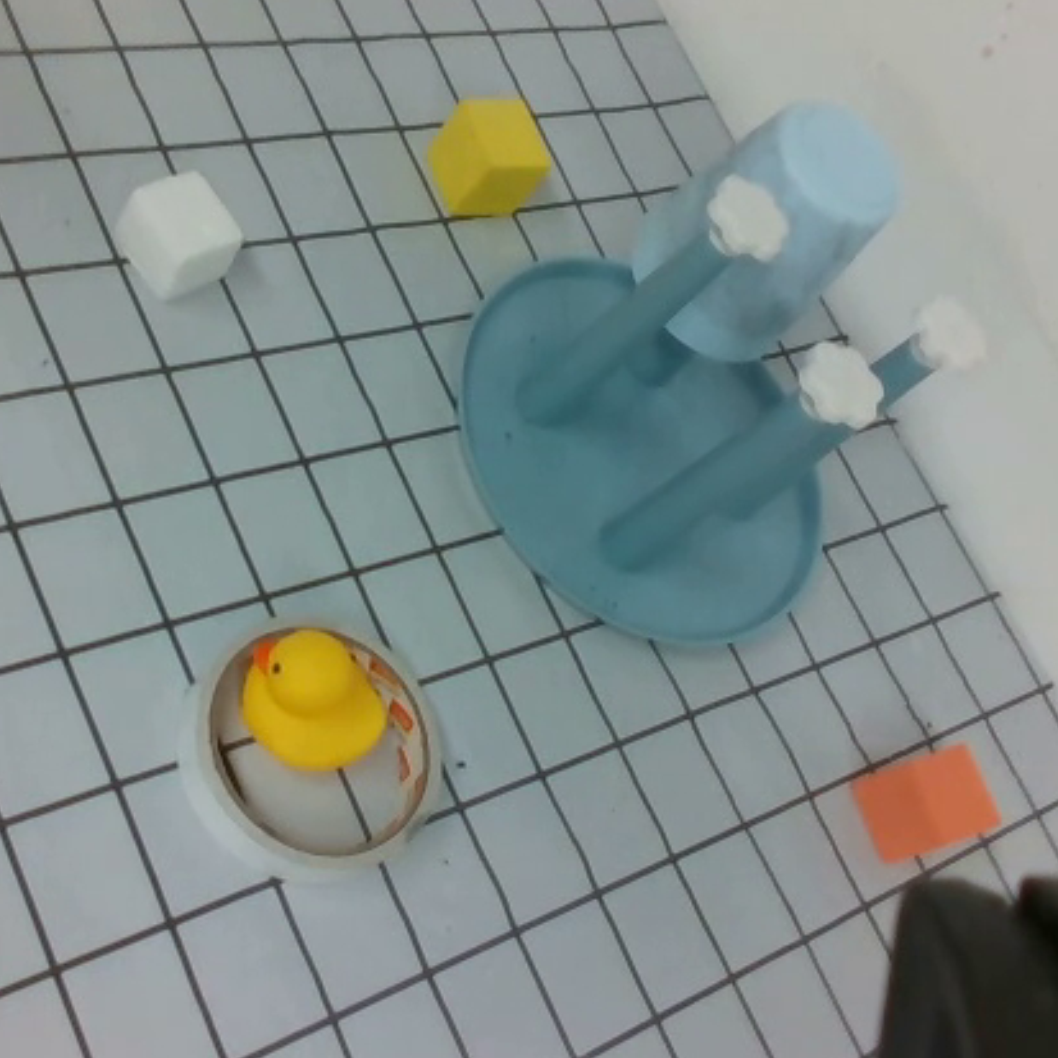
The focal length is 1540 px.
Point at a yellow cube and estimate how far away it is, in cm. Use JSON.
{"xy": [490, 160], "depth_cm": 65.6}
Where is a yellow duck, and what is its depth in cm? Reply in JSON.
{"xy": [316, 710], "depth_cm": 51.6}
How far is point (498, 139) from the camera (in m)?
0.662
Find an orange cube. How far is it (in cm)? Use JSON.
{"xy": [931, 803], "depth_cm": 63.1}
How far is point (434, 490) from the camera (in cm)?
61.8
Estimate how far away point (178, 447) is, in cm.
57.3
